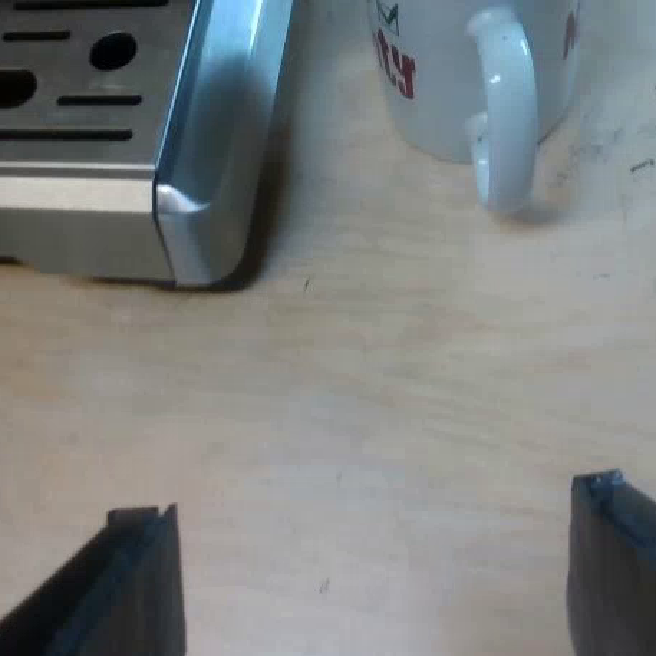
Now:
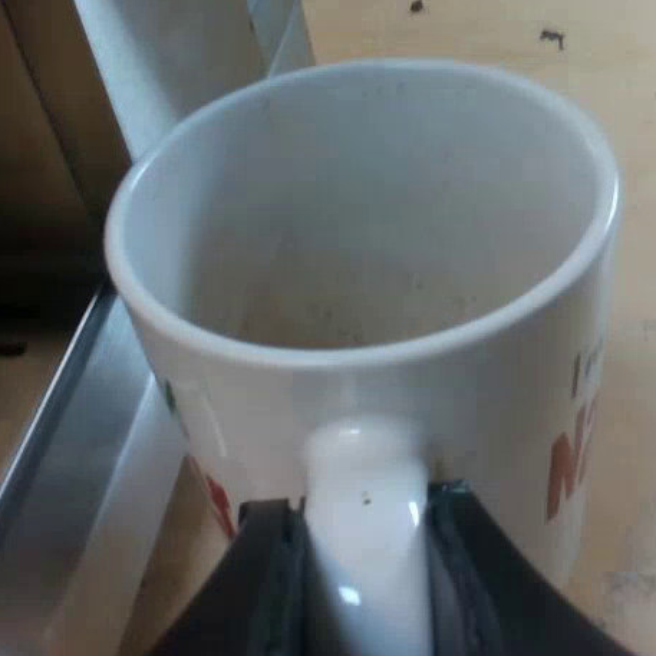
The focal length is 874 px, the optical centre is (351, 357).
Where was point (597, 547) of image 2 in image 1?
[564, 130]
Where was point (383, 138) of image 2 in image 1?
out of view
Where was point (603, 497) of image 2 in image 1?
[570, 98]
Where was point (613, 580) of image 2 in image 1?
[573, 149]
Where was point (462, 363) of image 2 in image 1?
out of view
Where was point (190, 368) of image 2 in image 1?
out of view
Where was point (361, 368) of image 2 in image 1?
out of view
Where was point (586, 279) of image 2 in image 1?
out of view
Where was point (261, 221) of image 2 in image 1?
out of view
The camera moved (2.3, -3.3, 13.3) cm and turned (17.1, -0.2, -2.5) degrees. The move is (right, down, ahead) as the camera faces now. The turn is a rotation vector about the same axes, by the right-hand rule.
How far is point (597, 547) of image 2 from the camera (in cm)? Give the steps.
Same point in image 1: (564, 130)
Lens distortion: small
Corrected for the turn = (564, 130) rotated by (-17.1, 0.2, 2.5) degrees = (565, 405)
Disparity in y = 405 - 547 = -142 px
Pixels from centre = 405 - 357 = 48 px
Depth = (focal length * move down - pixels from centre * move ahead) / disparity = (874 * (-3.3) - 48 * 13.3) / (-142) = (-2884.2 - 638.4) / (-142) = -3522.6 / (-142) = 24.8 cm
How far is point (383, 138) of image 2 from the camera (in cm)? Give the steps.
Same point in image 1: out of view, so can't triangulate
Estimated depth: about 17.9 cm
